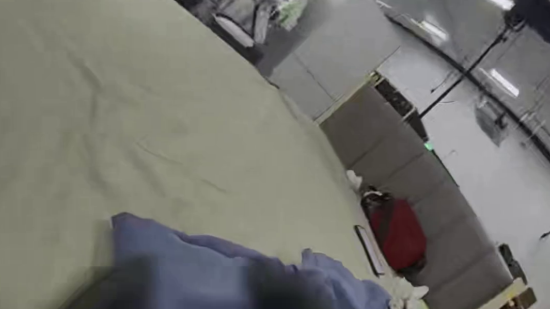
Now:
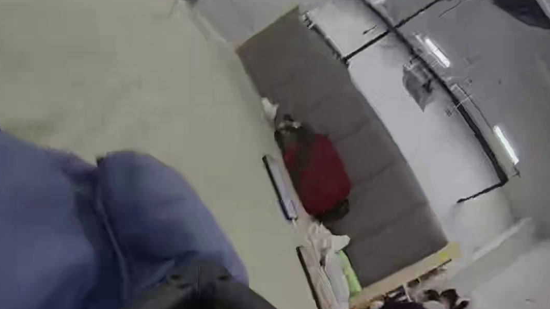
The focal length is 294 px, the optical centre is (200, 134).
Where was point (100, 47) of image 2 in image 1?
[259, 177]
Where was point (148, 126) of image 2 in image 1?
[290, 223]
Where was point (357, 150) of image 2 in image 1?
[431, 209]
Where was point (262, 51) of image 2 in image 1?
[342, 124]
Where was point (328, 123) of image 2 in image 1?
[405, 187]
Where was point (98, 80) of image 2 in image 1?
[265, 201]
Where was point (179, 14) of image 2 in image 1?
[281, 117]
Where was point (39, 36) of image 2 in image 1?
[238, 183]
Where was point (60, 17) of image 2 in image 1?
[239, 164]
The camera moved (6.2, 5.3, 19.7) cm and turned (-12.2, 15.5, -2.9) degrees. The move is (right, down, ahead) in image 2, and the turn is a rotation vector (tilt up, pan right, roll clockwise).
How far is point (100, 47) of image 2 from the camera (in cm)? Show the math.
Same point in image 1: (259, 177)
Lens distortion: too large to triangulate
Depth ≈ 25.9 cm
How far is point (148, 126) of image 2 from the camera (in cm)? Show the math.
Same point in image 1: (290, 223)
Lens distortion: too large to triangulate
Depth ≈ 27.6 cm
